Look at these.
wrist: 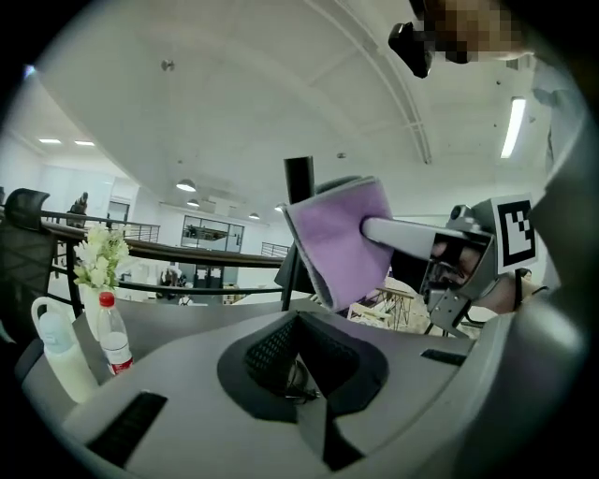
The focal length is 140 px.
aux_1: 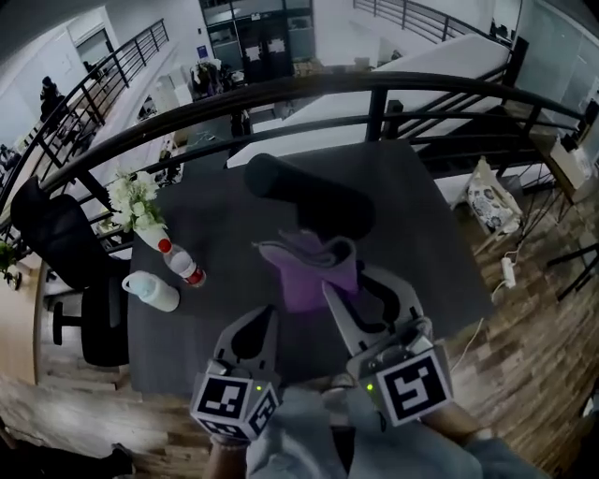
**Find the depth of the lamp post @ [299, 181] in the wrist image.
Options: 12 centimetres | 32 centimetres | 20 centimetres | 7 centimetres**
20 centimetres

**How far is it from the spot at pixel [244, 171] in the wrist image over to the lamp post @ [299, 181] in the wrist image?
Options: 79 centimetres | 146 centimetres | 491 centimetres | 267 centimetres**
491 centimetres

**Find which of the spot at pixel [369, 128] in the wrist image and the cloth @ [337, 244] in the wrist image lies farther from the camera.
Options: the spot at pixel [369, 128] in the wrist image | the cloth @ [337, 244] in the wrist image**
the spot at pixel [369, 128] in the wrist image

